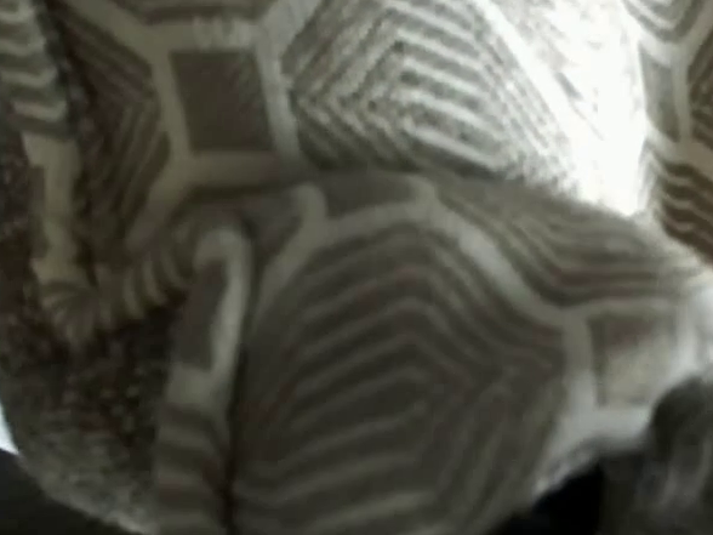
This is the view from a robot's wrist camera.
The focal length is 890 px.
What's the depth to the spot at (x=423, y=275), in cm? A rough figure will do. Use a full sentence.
Looking through the camera, the spot at (x=423, y=275) is about 9 centimeters away.
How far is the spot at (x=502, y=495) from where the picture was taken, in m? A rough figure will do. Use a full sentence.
Measured from the camera, the spot at (x=502, y=495) is 0.09 meters away.
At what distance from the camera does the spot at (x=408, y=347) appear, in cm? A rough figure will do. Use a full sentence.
From the lens, the spot at (x=408, y=347) is about 9 centimeters away.
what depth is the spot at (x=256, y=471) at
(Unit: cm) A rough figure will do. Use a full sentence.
The spot at (x=256, y=471) has a depth from the camera of 9 centimeters.
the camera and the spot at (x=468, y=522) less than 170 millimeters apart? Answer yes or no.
yes
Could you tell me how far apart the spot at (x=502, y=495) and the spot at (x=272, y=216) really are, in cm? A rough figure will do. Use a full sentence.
From the spot at (x=502, y=495) to the spot at (x=272, y=216) it is 4 centimeters.
